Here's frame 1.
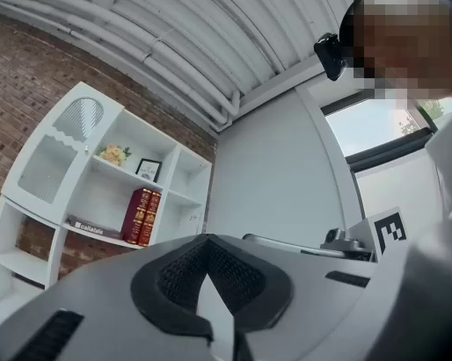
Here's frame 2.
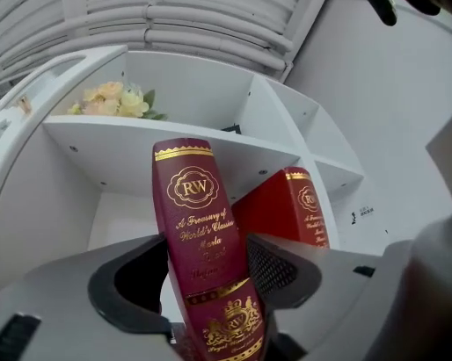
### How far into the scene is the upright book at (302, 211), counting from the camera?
0.135 m

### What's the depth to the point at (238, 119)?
0.428 m

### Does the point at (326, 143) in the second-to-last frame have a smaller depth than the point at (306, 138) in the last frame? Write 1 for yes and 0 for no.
0

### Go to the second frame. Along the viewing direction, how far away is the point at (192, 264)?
0.071 m

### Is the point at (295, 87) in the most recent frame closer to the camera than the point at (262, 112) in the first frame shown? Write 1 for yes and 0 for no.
1

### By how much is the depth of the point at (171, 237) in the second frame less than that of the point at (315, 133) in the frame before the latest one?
0.824 m

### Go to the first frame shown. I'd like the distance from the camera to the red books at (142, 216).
0.537 m

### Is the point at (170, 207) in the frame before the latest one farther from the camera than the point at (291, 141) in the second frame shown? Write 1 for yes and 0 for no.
1

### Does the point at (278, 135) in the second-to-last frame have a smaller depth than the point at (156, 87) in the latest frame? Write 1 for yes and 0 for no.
0

